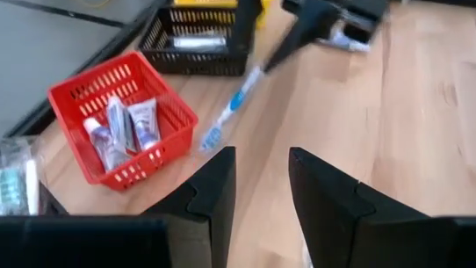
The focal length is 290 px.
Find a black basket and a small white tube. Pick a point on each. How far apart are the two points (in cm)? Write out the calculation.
Black basket: at (177, 21), depth ≈ 44.3 cm
Small white tube: at (142, 111), depth ≈ 34.2 cm
Difference across the image ≈ 14.2 cm
Depth difference = 44.3 − 34.2 = 10.1 cm
Distance = √(difference across the image² + depth difference²) = √(14.2² + 10.1²) = 17.4 cm
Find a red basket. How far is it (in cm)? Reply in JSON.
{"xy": [125, 77], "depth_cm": 36.4}
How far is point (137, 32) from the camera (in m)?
0.468
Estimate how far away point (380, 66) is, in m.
0.410
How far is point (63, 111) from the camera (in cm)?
30.7
